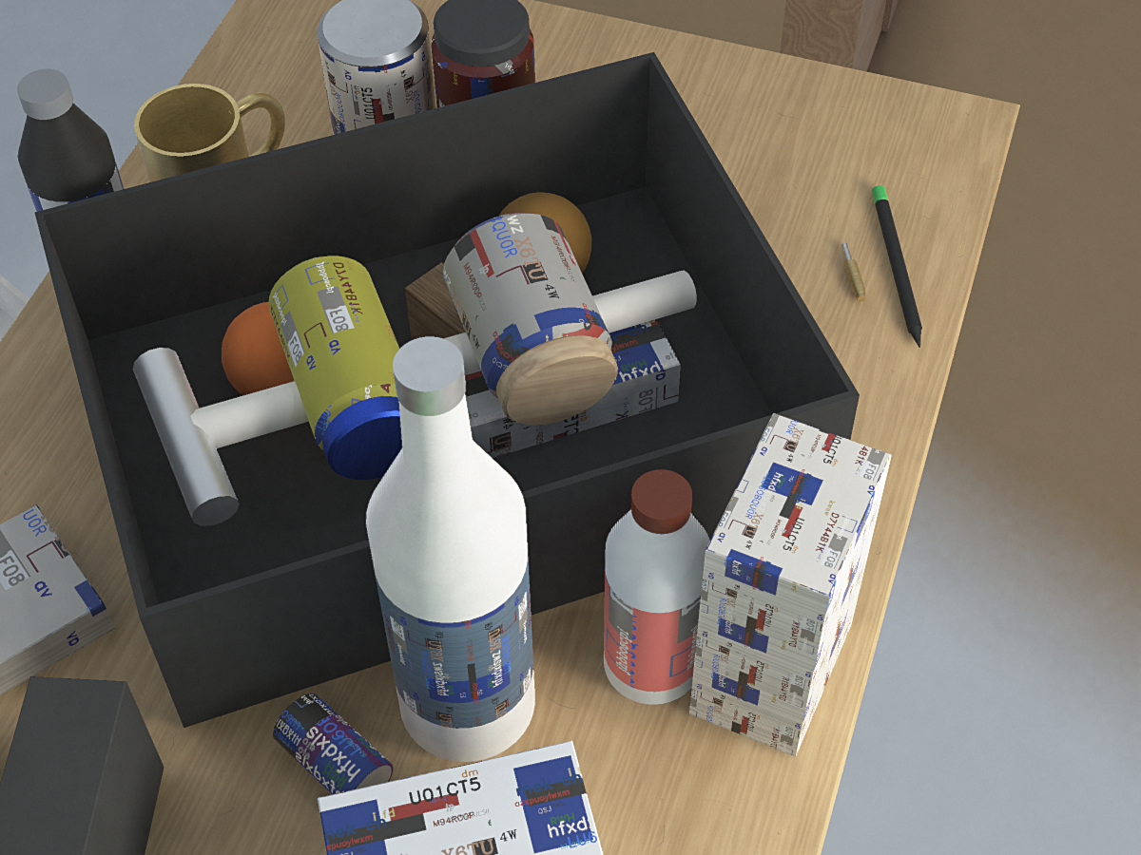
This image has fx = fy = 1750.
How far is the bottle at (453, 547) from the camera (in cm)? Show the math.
Actual size ≈ 7.4 cm
Opposite edges: (373, 562), (526, 535)
Apparent size = √((526 - 373)² + (562 - 535)²) = 155 px
Depth = focal length · actual size / apparent size = 1750 · 7.4 / 155 = 83.5 cm
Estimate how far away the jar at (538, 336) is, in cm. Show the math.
Actual size ≈ 12.6 cm
Opposite edges: (490, 218), (571, 416)
Apparent size = √((571 - 490)² + (416 - 218)²) = 214 px
Depth = focal length · actual size / apparent size = 1750 · 12.6 / 214 = 103.0 cm
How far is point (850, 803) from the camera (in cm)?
193.8
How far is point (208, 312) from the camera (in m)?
1.151
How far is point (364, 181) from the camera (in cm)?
111.7
